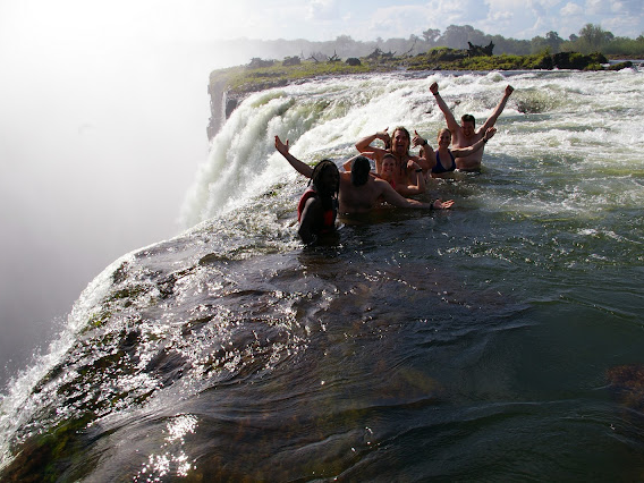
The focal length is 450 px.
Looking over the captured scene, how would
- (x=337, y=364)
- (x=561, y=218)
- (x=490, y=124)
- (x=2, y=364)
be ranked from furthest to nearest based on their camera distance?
(x=2, y=364)
(x=490, y=124)
(x=561, y=218)
(x=337, y=364)

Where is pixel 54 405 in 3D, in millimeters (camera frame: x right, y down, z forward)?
(-1705, 1046, 2889)

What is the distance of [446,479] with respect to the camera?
2.19 m

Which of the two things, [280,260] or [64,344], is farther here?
[280,260]

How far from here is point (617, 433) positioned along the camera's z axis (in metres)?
2.41

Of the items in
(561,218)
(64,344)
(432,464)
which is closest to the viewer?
(432,464)

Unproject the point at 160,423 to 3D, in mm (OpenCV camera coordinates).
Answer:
(-936, 1054, 2620)

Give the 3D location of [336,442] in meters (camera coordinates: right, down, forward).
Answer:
(0.08, 1.07, 2.41)

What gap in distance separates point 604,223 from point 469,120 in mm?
3587

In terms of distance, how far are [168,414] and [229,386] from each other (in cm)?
41

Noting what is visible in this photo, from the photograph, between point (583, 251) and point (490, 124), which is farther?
point (490, 124)

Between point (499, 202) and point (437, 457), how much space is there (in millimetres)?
5072

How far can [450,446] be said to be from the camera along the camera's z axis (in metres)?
2.38

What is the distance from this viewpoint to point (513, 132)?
11261 millimetres

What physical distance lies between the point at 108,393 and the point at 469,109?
44.0ft

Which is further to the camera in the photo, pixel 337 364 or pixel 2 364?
pixel 2 364

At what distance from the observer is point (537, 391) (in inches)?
109

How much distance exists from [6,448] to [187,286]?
2.01 m

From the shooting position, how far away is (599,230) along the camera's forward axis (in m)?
5.33

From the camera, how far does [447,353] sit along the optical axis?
319 centimetres

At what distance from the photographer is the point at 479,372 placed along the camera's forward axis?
9.73 feet

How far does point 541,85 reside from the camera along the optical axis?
593 inches

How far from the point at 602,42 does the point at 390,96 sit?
8238cm
